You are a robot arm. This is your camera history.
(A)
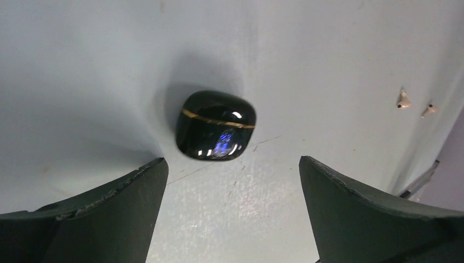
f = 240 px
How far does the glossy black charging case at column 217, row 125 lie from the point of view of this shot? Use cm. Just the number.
13.6
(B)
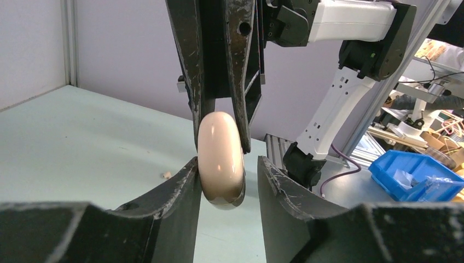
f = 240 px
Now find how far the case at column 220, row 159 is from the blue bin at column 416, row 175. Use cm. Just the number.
100.5
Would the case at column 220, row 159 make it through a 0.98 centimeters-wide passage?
no
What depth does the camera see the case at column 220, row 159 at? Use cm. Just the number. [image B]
11.7
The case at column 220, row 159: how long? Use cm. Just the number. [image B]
5.1
